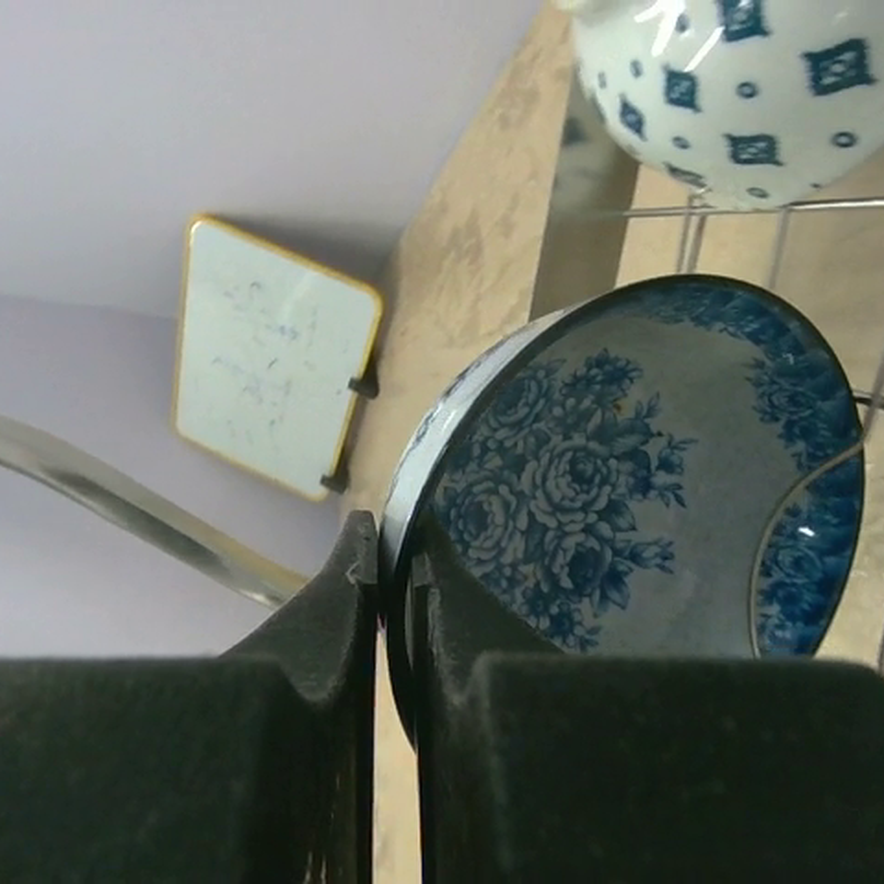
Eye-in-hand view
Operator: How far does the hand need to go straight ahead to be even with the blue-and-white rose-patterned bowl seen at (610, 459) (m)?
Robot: Approx. 0.018 m.
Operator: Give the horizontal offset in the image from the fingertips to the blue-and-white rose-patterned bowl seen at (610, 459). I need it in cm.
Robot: About 4.7 cm right, I think.
